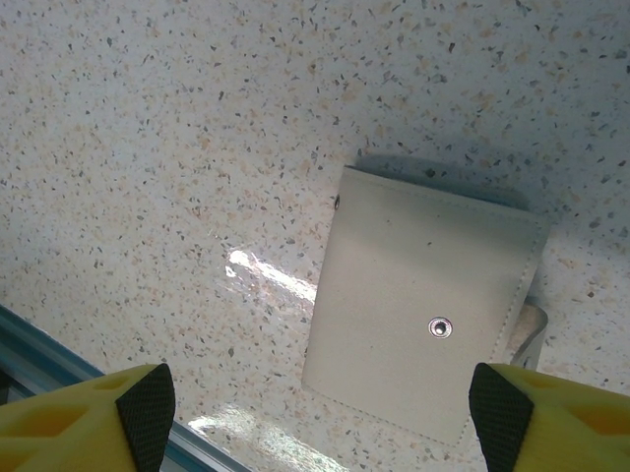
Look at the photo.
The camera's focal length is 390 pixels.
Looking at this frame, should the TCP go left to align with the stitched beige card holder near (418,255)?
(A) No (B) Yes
A
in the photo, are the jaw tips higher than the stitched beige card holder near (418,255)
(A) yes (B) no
B
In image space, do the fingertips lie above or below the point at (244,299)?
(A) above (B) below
B
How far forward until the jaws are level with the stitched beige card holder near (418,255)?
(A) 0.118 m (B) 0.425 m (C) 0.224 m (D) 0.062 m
D
